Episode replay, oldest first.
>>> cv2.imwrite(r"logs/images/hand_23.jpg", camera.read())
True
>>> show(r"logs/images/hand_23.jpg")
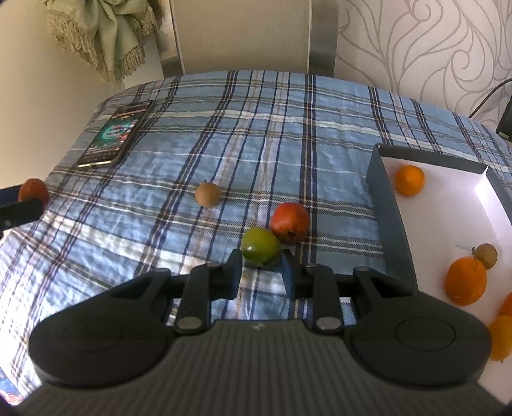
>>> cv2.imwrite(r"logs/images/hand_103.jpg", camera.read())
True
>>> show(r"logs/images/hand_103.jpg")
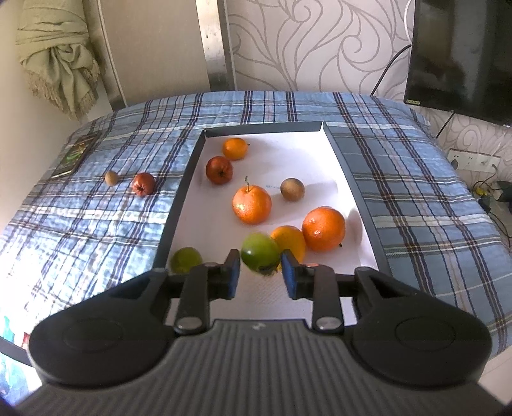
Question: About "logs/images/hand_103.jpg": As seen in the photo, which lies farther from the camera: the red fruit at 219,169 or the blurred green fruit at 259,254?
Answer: the red fruit

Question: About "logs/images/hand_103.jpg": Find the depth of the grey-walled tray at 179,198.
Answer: about 9.1 inches

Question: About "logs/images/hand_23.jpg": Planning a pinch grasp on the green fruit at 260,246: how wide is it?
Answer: about 1.1 inches

